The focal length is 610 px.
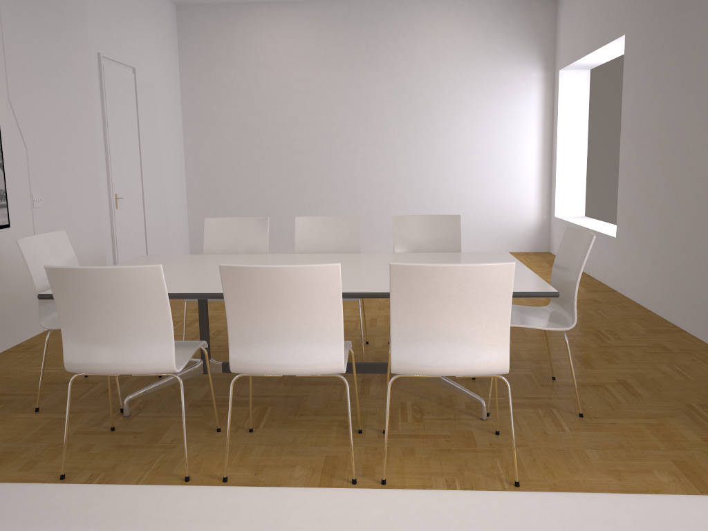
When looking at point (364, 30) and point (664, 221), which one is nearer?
point (664, 221)

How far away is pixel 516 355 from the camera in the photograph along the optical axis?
13.5ft

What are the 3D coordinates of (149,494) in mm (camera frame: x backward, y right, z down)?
(-851, -284, 335)

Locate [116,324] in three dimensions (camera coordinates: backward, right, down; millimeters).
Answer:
(-2486, -963, 292)

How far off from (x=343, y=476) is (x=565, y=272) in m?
1.66

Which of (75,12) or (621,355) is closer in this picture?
(621,355)

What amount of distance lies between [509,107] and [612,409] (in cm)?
596

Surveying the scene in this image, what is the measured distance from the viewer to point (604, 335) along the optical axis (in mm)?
4549

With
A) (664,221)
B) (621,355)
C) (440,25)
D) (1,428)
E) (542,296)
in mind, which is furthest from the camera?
(440,25)

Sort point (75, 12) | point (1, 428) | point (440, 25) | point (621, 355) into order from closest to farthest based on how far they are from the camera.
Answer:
point (1, 428), point (621, 355), point (75, 12), point (440, 25)

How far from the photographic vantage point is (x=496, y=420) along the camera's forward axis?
115 inches

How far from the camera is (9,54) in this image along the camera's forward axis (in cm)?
453

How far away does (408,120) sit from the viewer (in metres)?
8.52

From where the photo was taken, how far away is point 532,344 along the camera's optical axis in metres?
4.36

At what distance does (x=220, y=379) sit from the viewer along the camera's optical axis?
12.4 ft

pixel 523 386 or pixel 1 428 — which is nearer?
pixel 1 428

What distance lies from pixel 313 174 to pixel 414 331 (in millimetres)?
6499

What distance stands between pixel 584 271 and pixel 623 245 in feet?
4.11

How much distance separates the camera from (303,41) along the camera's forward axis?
8453 mm

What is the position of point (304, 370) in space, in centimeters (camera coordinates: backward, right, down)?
(-247, -20, 48)

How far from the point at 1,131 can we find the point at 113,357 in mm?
2804

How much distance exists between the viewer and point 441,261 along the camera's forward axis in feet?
11.8

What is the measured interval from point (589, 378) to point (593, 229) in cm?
354
